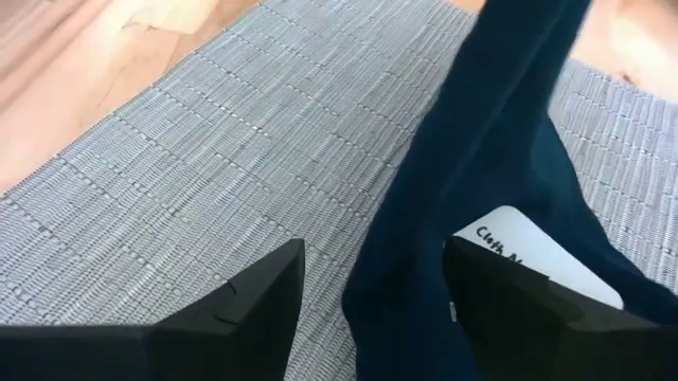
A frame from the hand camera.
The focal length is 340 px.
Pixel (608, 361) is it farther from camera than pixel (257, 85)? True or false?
false
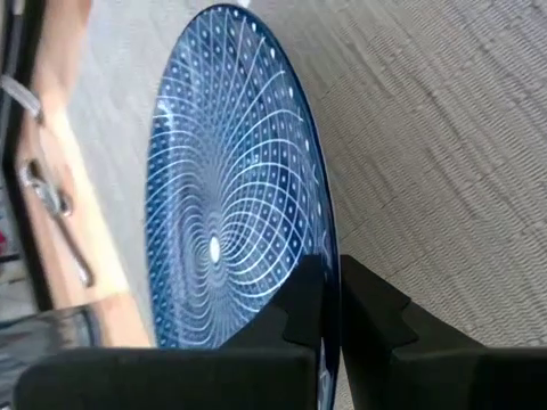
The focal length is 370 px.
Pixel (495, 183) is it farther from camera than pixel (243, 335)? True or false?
true
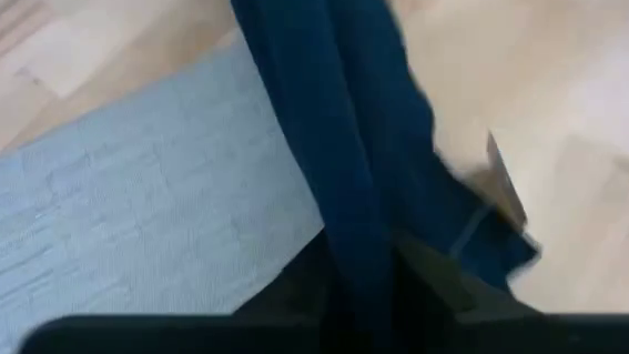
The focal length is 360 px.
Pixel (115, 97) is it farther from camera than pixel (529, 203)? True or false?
true
